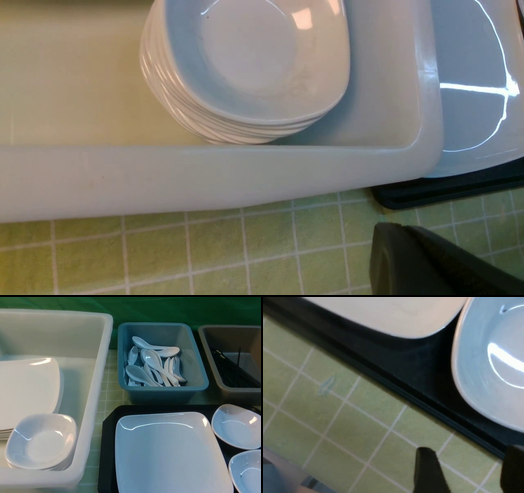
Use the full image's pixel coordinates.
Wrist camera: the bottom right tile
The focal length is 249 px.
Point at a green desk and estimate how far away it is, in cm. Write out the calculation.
Position in the image: (306, 407)
Opposite edges: (304, 470), (362, 375)
Size in pixels = √((362 - 304)² + (470 - 375)²) = 111 px
Real size ≈ 10.1 cm
Distance from the camera = focal length × real size / size in pixels = 249 × 10.1 / 111 = 22.7 cm
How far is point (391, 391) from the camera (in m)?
0.218
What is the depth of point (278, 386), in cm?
22.5
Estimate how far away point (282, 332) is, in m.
0.219
